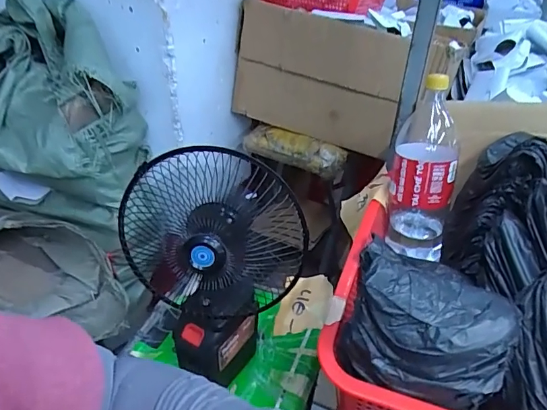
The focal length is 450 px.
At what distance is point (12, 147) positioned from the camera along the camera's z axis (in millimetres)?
1043

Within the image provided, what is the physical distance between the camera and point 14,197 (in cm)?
124.3

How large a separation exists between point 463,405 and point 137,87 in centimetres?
101.0

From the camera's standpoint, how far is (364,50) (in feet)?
3.93

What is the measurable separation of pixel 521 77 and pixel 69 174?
1.22 metres

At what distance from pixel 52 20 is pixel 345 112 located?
0.75m

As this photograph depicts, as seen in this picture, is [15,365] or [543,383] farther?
[543,383]

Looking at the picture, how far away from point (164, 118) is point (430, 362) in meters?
1.00

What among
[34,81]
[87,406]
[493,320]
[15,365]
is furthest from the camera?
[34,81]

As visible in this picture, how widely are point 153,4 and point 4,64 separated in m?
0.37

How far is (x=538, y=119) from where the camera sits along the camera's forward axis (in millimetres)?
684

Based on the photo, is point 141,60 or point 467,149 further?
point 141,60

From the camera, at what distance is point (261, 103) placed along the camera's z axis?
4.466 feet

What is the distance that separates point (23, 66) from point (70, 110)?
15.7cm

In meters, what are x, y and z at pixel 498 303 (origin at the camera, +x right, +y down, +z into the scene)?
(0.206, 0.090, 0.397)

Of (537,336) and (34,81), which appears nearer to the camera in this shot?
(537,336)

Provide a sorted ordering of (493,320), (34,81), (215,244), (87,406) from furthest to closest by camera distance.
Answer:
(34,81)
(215,244)
(493,320)
(87,406)

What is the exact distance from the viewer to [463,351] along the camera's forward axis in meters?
0.38

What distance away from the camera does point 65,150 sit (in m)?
1.03

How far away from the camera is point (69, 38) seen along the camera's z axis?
106.9cm

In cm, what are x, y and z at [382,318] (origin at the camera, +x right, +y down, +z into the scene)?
(9.8, 10.1, 39.4)

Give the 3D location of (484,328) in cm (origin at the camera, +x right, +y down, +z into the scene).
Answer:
(18.7, 11.0, 38.7)

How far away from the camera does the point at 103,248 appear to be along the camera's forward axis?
46.97 inches
